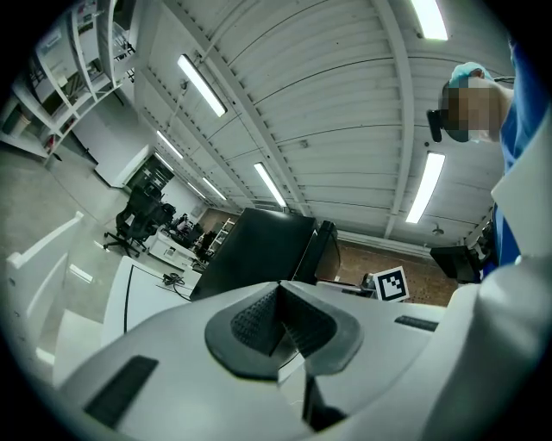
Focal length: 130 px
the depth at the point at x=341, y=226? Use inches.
About 128.3 in.
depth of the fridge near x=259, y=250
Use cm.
I'd say 40.2 cm.
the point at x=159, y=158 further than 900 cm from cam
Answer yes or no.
No
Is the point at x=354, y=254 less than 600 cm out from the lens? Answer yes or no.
Yes
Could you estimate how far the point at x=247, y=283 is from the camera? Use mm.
Around 348 mm.
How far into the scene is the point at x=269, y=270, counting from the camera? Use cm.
It's about 34.4 cm away.
